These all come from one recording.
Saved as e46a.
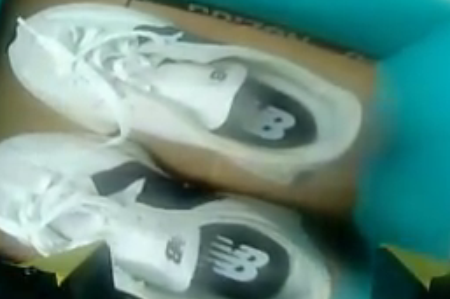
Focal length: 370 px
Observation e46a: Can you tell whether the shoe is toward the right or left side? left
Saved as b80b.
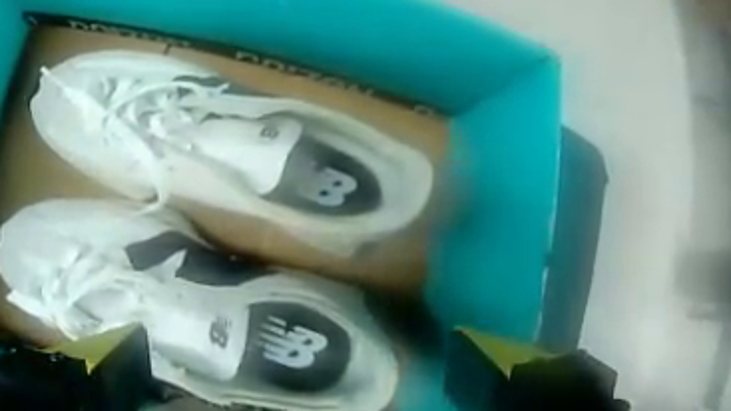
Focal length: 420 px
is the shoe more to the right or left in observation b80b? left
